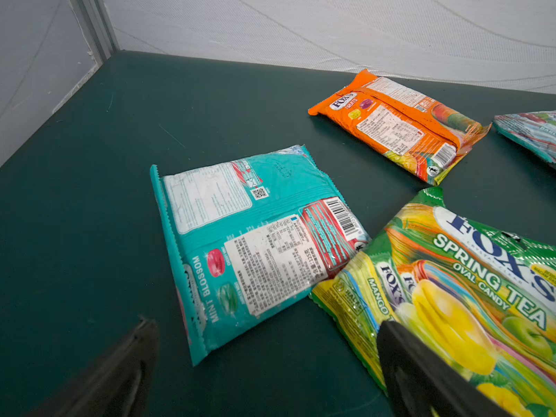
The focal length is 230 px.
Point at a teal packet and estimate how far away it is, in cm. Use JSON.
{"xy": [263, 230], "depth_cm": 16.6}
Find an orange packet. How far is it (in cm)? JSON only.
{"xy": [409, 126], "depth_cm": 26.1}
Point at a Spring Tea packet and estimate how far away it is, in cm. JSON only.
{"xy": [485, 291], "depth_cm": 15.1}
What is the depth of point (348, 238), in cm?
17.6
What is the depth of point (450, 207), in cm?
22.0
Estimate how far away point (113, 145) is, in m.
0.240
